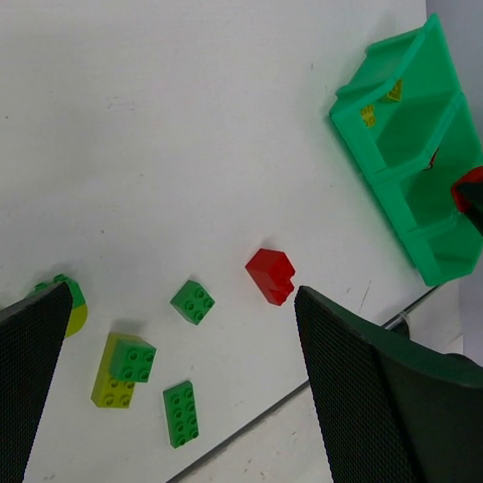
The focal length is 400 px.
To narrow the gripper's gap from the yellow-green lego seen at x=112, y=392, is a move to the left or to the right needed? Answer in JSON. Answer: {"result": "left"}
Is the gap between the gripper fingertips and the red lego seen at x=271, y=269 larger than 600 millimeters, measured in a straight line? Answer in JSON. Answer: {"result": false}
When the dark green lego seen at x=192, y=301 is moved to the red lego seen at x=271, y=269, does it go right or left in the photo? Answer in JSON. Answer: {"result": "right"}
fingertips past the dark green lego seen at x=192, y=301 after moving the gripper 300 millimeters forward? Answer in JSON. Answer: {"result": true}
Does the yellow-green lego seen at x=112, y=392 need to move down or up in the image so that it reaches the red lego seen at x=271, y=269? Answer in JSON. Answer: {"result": "up"}
